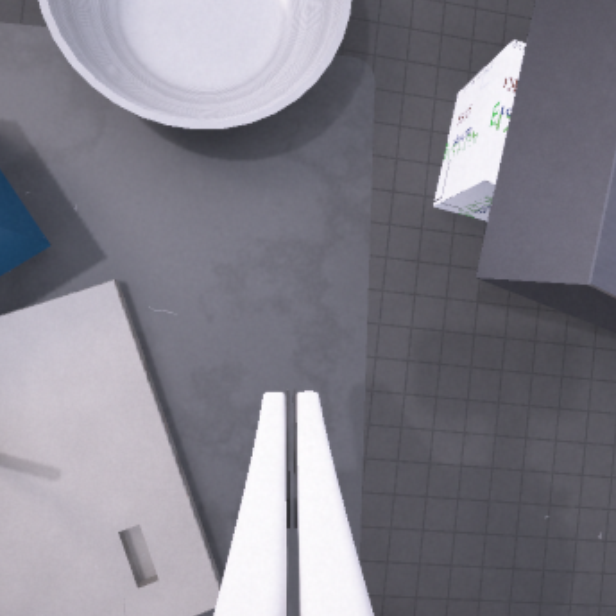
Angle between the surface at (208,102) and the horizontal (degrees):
40
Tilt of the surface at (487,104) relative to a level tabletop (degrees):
90
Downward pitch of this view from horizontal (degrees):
82
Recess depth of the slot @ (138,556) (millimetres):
6
